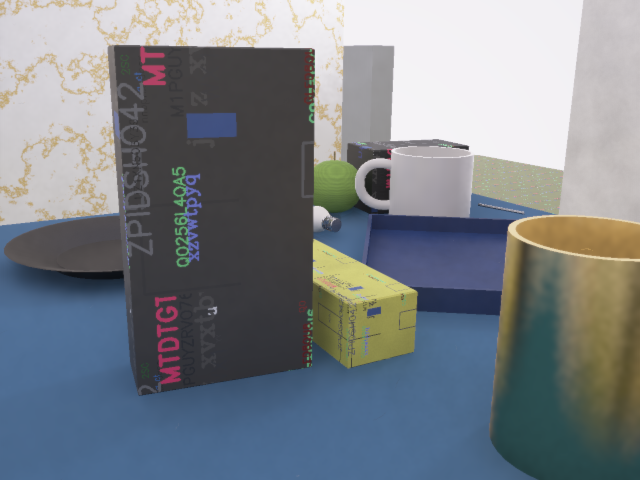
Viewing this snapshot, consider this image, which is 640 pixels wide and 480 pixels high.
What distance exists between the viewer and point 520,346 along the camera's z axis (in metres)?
0.268

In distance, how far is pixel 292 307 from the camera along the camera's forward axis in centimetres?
35.2

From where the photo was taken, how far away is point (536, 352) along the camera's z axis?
0.261m

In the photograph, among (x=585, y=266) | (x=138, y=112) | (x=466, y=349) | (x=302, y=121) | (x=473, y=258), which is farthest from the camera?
(x=473, y=258)

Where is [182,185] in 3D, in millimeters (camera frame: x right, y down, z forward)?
(-66, -26, 313)

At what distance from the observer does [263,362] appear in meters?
0.354

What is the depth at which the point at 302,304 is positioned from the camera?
0.354 meters

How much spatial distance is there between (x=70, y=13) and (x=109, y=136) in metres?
0.166

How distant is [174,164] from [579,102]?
0.917 metres

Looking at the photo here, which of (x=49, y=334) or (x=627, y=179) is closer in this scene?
(x=49, y=334)

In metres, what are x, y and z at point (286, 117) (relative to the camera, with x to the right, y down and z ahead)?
(-0.017, -0.061, 0.324)

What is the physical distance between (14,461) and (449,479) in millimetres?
184

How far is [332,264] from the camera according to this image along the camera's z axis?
42.1 cm

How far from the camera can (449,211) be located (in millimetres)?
646

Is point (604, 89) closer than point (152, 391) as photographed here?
No

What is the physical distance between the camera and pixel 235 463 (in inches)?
11.01

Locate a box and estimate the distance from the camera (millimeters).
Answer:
(215, 210), 323 millimeters

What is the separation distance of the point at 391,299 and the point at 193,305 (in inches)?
4.36
